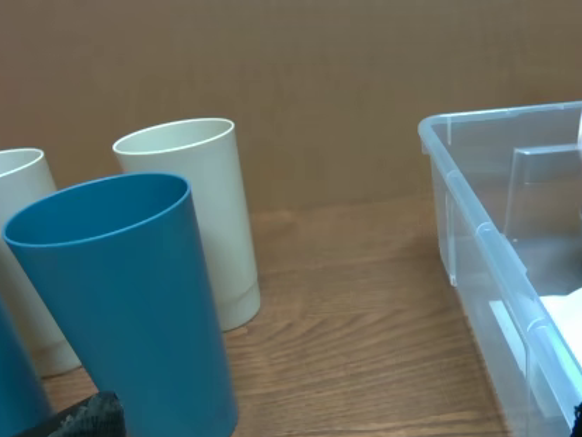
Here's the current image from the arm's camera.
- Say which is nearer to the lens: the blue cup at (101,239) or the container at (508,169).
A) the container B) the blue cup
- B
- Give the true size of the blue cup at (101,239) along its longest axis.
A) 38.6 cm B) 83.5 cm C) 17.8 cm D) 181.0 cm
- C
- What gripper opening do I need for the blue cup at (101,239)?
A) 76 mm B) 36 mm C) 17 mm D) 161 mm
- A
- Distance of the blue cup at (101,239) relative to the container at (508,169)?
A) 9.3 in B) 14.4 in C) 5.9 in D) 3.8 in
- B
